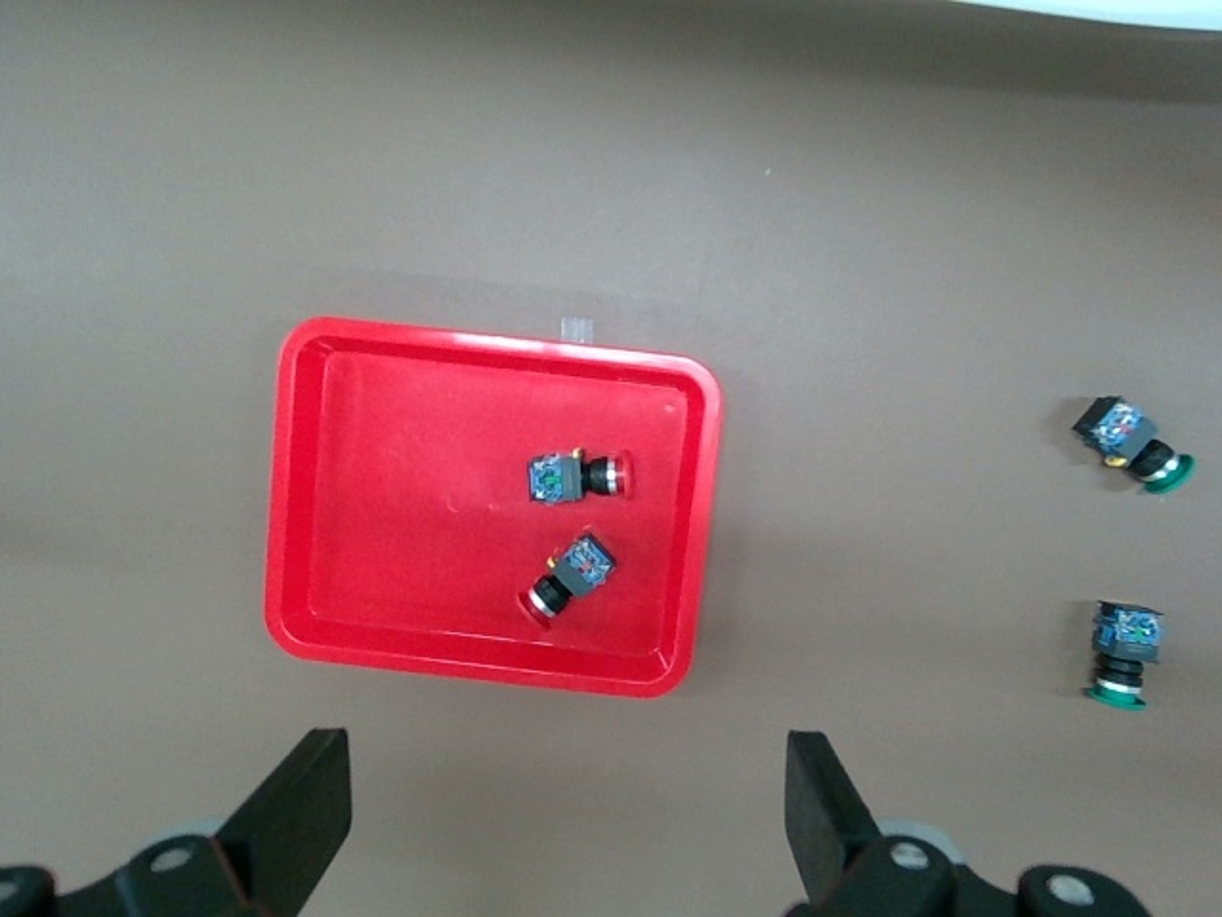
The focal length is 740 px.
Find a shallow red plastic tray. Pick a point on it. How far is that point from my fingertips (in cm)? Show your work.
Where the fingertips would meet: at (570, 746), depth ~ 16.4 cm
Shallow red plastic tray: at (409, 539), depth ~ 58.9 cm
Forward = object depth - fingertip depth = 58.9 - 16.4 = 42.5 cm
Right of the fingertips ~ -15.5 cm
Down from the fingertips ~ -0.4 cm
Distance = sqrt(forward**2 + right**2 + down**2) = sqrt(42.5**2 + (-15.5)**2 + (-0.4)**2) = 45.2 cm
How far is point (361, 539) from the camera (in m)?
0.59
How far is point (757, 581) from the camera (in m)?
0.59
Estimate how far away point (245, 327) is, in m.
0.57
